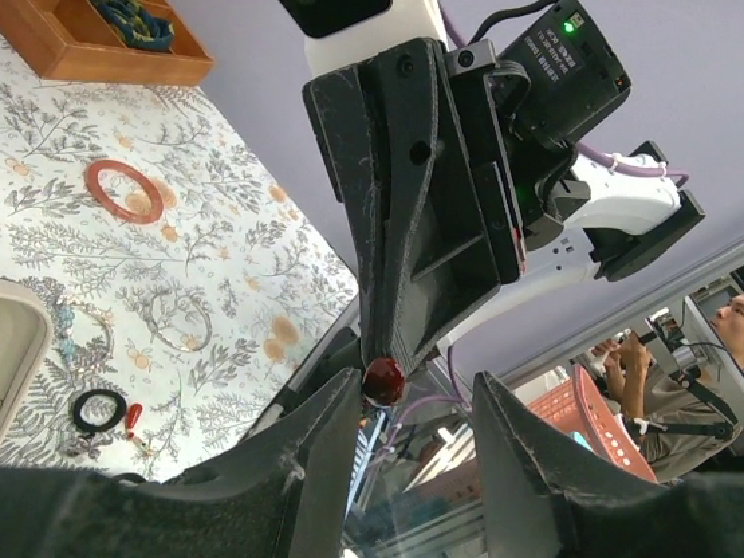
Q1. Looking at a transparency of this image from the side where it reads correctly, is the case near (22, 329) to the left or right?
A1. left

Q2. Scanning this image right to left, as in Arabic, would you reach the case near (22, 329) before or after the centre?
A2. after

